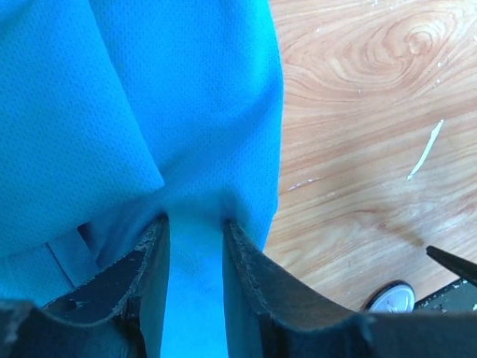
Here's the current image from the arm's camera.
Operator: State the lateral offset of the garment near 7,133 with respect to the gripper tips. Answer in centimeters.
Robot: Approximately 5.3 centimeters left.
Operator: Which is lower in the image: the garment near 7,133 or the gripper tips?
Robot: The gripper tips are lower in the image.
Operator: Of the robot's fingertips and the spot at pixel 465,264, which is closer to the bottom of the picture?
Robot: The spot at pixel 465,264 is nearer the bottom of the picture than the robot's fingertips.
